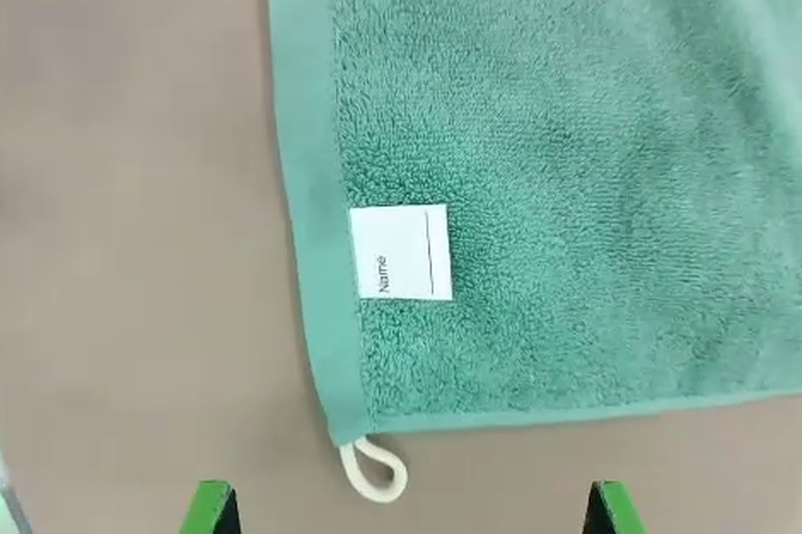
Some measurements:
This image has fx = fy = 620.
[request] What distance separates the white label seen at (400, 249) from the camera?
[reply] 19.8 cm
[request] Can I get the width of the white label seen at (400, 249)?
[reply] 3.1 cm
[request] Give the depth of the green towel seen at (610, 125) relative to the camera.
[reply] 18.3 cm
